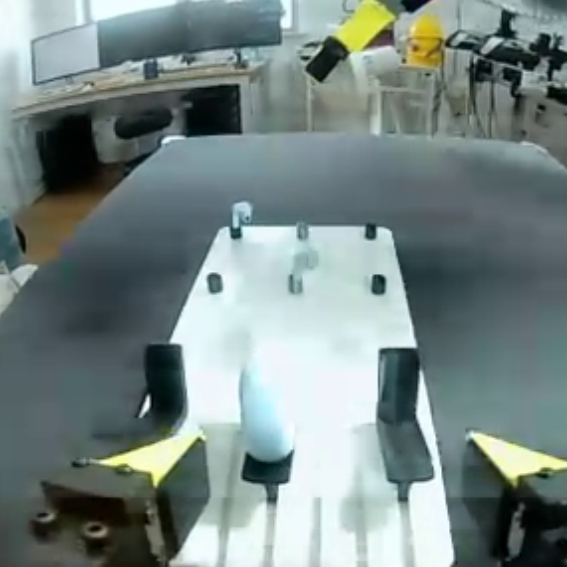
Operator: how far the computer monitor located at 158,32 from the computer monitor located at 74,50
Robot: 0.588 m
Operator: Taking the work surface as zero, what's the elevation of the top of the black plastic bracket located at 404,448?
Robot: 0.044 m
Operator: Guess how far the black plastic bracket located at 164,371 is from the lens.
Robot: 0.197 m
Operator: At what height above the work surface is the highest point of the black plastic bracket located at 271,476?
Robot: 0.032 m
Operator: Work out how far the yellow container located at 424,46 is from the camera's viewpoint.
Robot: 1.948 m
